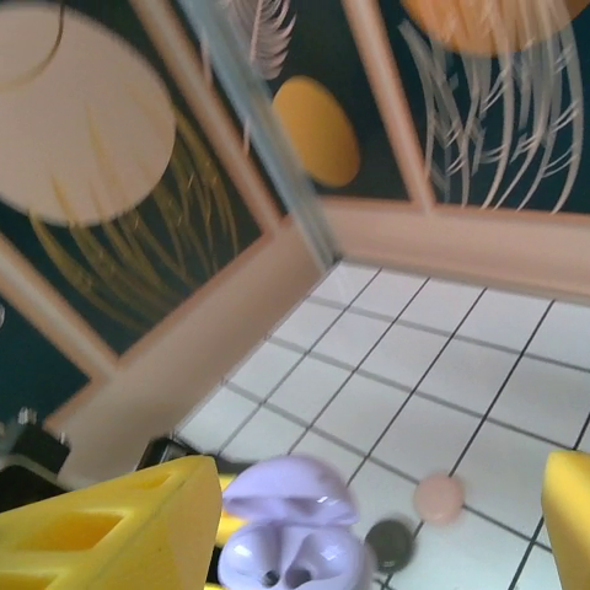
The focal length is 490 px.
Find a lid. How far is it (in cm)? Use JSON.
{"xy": [289, 488], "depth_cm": 14.7}
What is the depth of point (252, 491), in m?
0.150
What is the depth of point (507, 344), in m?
0.611
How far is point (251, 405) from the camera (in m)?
0.694
